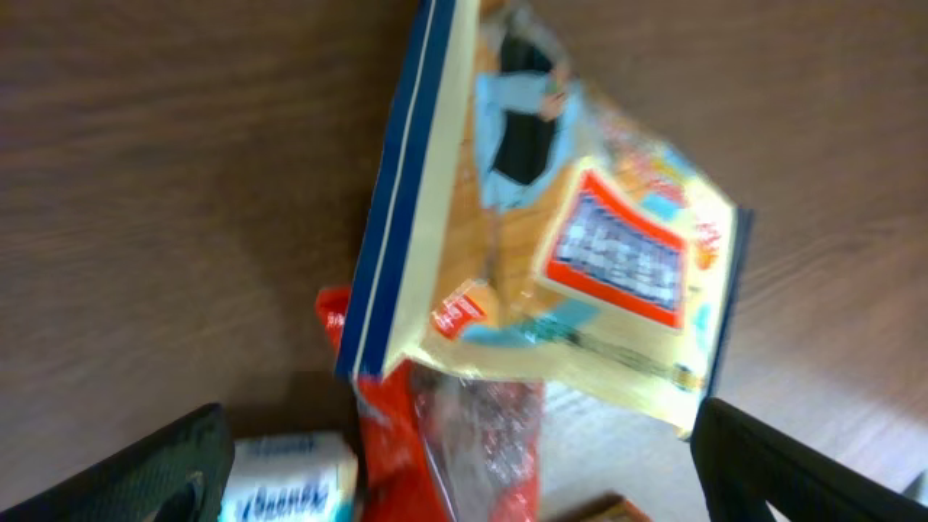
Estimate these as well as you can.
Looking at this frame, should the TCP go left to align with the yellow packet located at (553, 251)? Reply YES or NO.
NO
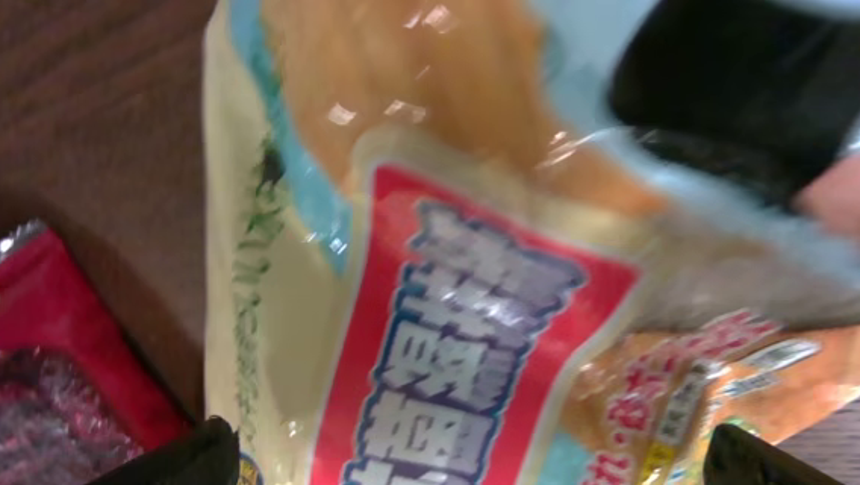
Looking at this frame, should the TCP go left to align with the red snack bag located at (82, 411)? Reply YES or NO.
YES
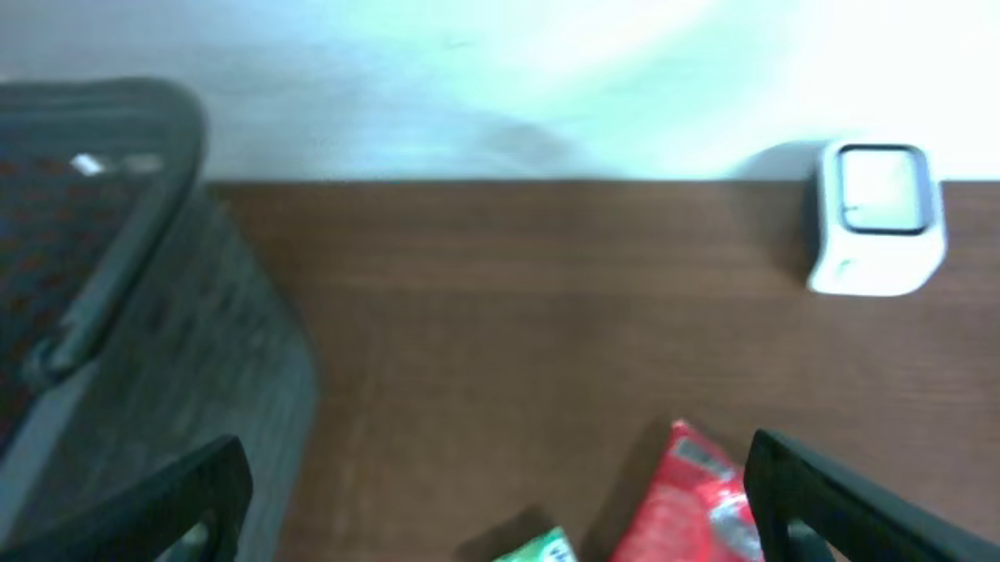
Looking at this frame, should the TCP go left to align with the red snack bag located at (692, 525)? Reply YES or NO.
NO
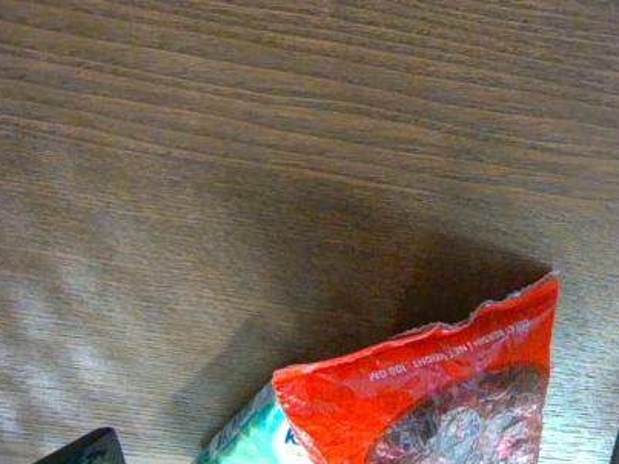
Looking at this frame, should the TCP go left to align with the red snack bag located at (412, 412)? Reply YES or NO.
NO
